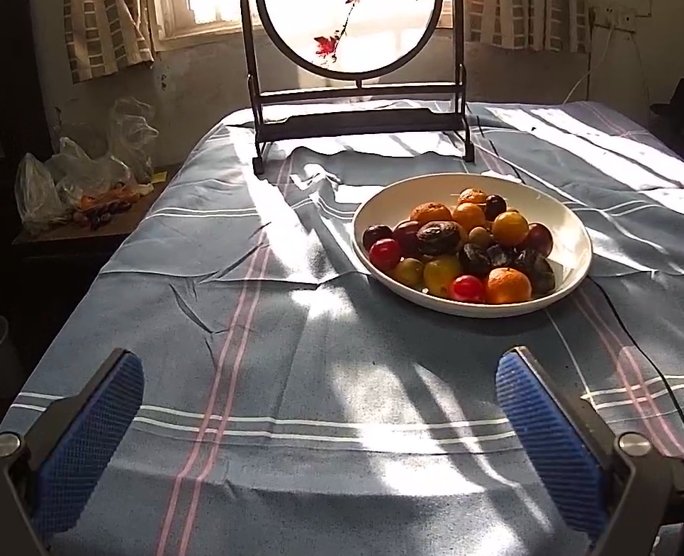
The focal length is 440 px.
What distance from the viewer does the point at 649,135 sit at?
715 mm

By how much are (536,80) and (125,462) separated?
1.499 metres

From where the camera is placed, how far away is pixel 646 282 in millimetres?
394

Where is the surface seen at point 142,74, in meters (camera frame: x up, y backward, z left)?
(0.691, -1.270, 0.686)

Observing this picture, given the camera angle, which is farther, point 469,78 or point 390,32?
point 469,78

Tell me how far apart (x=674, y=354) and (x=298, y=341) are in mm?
349

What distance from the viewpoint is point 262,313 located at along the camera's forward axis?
40.8 cm

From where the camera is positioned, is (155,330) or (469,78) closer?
(155,330)

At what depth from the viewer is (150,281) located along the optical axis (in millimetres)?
440

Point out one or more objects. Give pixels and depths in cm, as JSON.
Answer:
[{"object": "tablecloth", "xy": [360, 405], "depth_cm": 32.1}]

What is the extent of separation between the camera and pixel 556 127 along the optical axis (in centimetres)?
80.0

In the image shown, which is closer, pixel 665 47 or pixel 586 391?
pixel 586 391

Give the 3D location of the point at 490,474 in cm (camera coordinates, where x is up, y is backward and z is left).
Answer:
(-13.3, -26.0, -9.9)

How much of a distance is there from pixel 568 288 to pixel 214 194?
473 mm

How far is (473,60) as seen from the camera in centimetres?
123.2

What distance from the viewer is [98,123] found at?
1328 mm

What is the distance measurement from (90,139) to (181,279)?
1219 millimetres

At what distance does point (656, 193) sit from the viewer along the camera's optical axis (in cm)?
54.7
